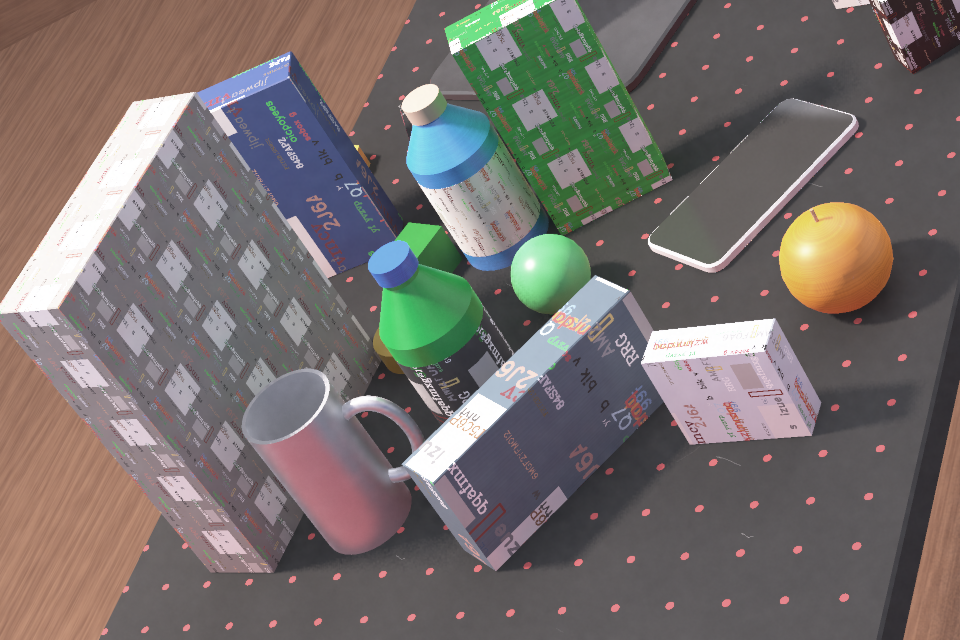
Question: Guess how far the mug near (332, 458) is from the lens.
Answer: 1.44 m

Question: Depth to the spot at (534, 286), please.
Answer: 1.54 m

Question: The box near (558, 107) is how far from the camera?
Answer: 1.58 m

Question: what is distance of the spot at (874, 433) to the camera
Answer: 1.35 m

